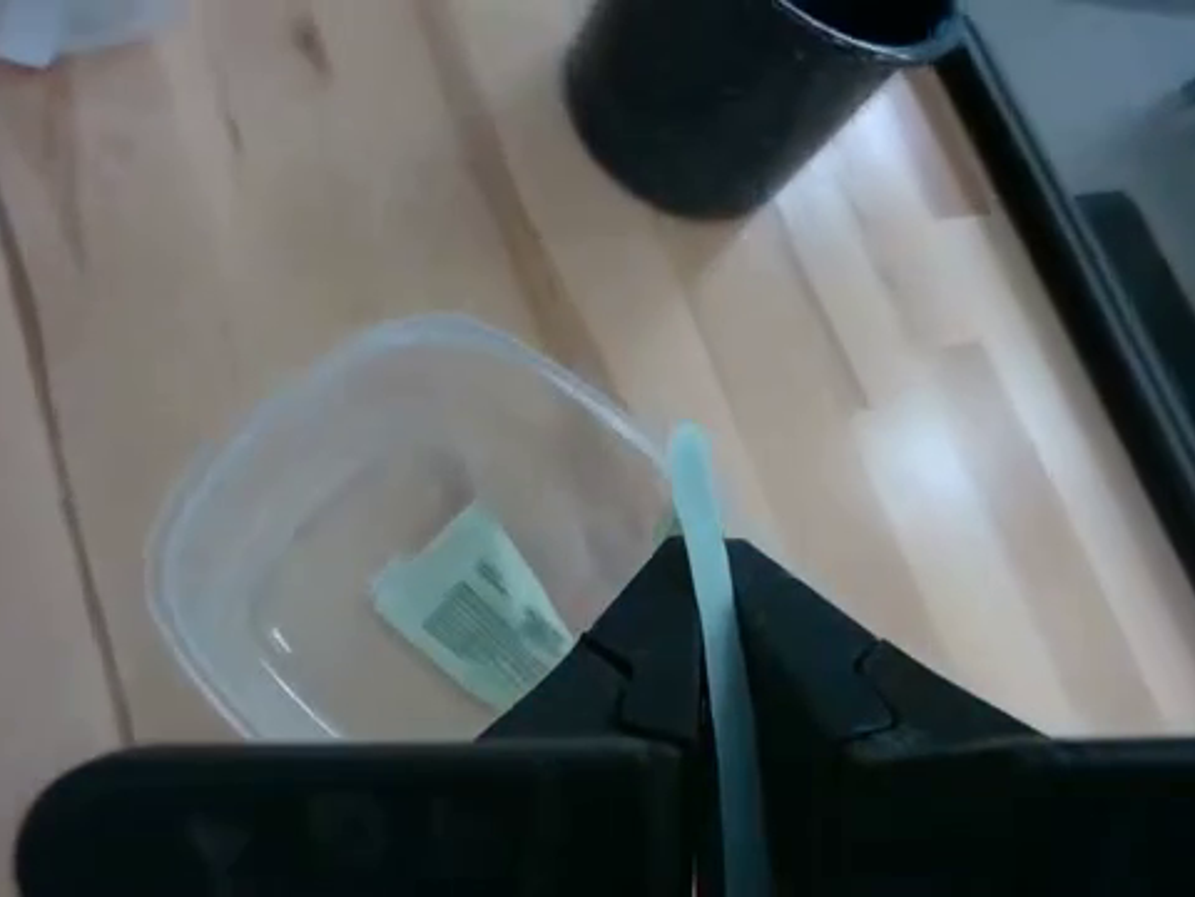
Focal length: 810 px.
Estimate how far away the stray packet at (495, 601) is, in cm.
18.9
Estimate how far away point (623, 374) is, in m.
0.24
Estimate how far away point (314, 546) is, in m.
0.19
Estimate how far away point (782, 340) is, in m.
0.28
